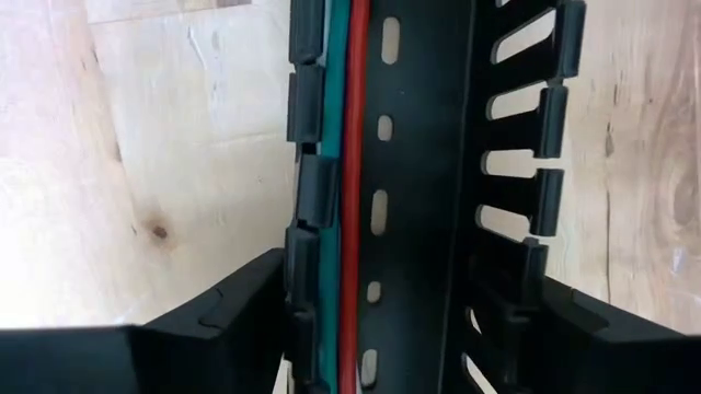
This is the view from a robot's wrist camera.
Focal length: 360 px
Gripper-to-slotted strip at <415, 165> alignment offset, please. Give it in inches.
I'd say 0.3 inches to the right and 1.2 inches up.
